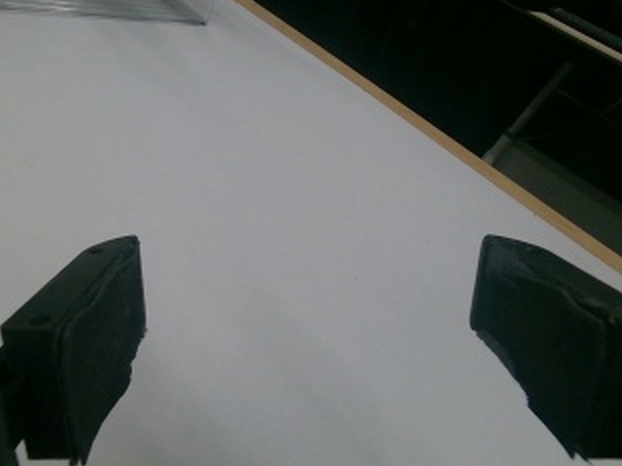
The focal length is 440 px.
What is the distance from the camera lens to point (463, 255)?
30.0cm

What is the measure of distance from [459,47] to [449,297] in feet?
5.611

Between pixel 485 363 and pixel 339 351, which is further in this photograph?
pixel 485 363

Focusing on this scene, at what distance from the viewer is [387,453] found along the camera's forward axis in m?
0.171

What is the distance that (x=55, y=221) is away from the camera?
179 millimetres

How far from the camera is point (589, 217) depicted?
61.71 inches

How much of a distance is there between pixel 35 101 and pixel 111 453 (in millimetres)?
198

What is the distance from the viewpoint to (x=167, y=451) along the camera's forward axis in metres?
0.136

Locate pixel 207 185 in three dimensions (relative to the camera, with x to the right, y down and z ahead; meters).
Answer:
(-0.059, -0.027, 0.240)

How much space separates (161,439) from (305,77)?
35.5cm

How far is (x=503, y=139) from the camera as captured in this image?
5.300ft

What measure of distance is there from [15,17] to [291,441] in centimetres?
32.6

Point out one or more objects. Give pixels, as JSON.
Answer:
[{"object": "tray", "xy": [47, 3]}]

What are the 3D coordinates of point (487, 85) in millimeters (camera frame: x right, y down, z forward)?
(674, -572, 1744)

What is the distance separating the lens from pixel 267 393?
167 mm

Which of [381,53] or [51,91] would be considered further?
[381,53]

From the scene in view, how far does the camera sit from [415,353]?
217 millimetres

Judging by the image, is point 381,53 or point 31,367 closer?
point 31,367
